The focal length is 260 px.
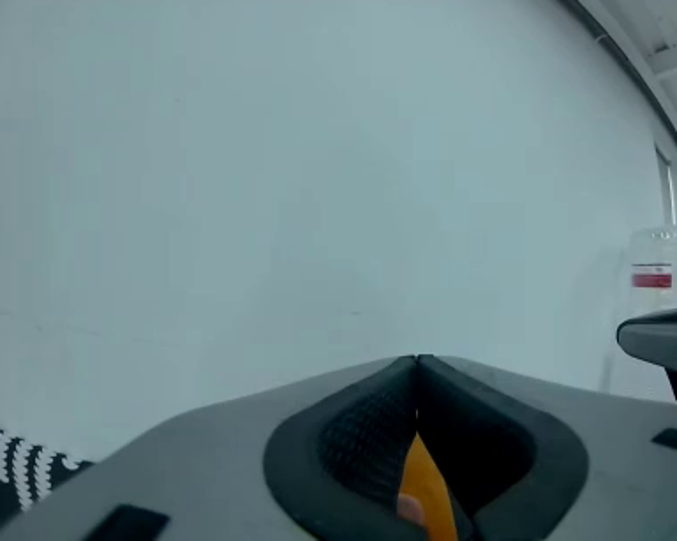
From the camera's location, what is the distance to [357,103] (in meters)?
0.539

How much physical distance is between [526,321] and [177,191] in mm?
946

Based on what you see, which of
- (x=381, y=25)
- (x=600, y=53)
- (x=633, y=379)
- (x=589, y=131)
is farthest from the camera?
(x=600, y=53)

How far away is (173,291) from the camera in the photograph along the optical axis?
0.484 metres

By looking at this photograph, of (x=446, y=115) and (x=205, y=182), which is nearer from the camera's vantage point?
(x=205, y=182)

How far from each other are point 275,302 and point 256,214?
169 millimetres

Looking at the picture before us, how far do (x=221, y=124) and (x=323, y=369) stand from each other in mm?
524

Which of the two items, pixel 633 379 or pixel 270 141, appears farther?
pixel 633 379

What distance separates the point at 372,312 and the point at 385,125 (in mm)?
426

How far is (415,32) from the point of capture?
56.0 cm

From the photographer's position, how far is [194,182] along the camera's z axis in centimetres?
48.1

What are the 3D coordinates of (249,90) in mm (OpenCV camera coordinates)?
(-203, -357, 486)

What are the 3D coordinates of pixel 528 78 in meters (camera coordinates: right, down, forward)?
(0.681, -0.723, 0.672)

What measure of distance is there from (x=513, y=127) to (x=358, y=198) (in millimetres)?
606

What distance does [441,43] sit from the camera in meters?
0.580

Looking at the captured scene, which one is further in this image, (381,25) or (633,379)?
(633,379)

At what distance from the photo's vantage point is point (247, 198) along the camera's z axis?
1.656 feet

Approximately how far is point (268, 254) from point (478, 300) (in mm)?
520

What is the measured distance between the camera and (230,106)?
1.580 ft

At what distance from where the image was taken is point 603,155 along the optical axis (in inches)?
32.27

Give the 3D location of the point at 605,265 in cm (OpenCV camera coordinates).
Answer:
(117.4, 2.5, 82.5)

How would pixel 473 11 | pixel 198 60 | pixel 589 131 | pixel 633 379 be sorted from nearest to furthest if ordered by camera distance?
pixel 198 60 < pixel 473 11 < pixel 633 379 < pixel 589 131

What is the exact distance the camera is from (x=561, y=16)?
75.0 centimetres
